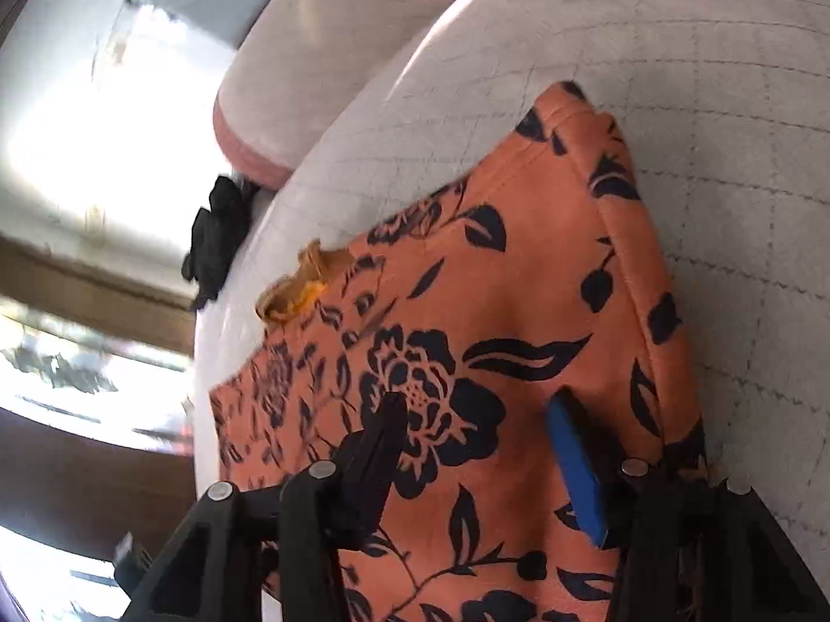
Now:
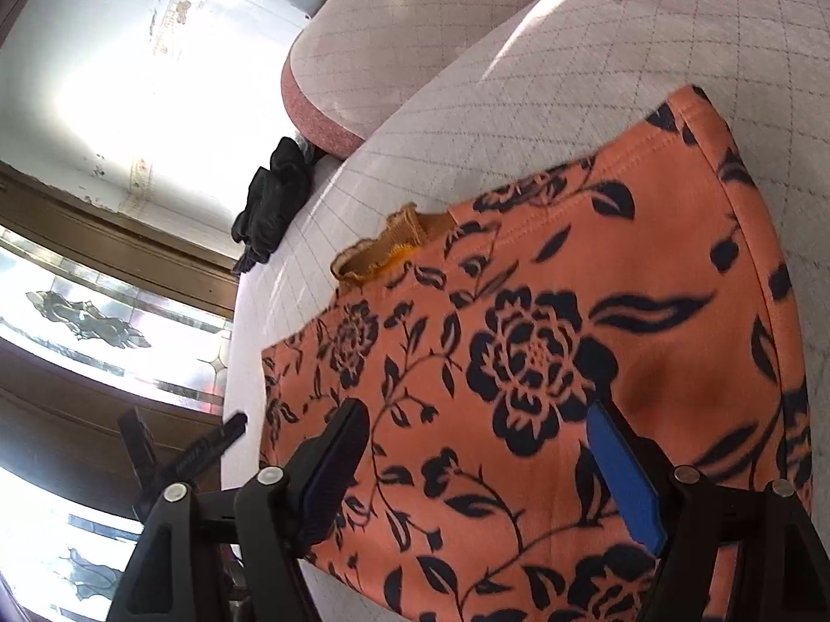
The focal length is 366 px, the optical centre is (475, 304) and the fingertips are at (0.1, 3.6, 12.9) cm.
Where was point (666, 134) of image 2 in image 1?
[536, 145]
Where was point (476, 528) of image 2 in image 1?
[378, 566]
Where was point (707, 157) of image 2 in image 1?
[578, 168]
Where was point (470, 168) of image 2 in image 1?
[371, 196]
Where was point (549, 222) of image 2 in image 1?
[425, 255]
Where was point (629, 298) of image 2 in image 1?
[506, 342]
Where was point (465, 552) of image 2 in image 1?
[376, 588]
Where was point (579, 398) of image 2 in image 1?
[458, 439]
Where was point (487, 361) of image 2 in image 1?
[375, 402]
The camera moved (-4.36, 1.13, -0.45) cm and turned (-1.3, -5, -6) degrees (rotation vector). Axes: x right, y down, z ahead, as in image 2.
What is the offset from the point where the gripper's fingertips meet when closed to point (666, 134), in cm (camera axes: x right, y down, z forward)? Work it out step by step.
Same point in image 1: (536, 145)
Lens distortion: too large to triangulate
Depth ≈ 13.3 cm
Right of the camera ≈ 8.5 cm
Down from the camera ≈ -7.5 cm
Offset = (right, down, depth) − fingertips = (8.5, -7.5, 13.3) − (0.1, 3.6, 12.9) = (8.4, -11.1, 0.4) cm
Between the fingers? no
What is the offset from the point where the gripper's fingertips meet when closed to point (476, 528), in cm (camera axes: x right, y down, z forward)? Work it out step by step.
Same point in image 1: (378, 566)
Lens distortion: too large to triangulate
Depth ≈ 14.1 cm
Right of the camera ≈ 0.0 cm
Down from the camera ≈ 10.0 cm
Offset = (right, down, depth) − fingertips = (0.0, 10.0, 14.1) − (0.1, 3.6, 12.9) = (-0.1, 6.4, 1.2) cm
Between the fingers? no
